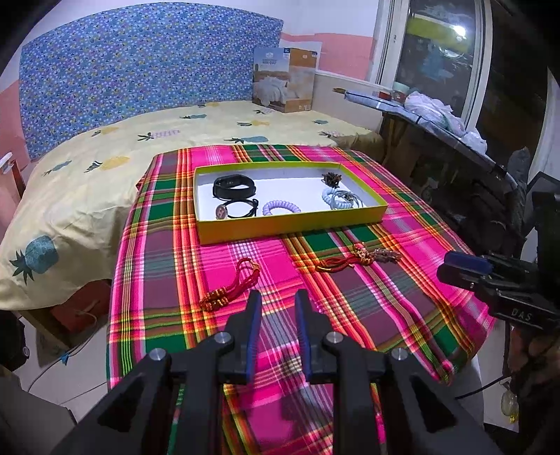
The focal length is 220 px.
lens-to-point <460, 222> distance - 58.0 centimetres
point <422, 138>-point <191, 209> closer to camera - Point <191, 209>
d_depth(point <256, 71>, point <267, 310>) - 110.0 centimetres
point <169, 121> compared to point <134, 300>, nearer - Point <134, 300>
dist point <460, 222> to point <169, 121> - 143.5 centimetres
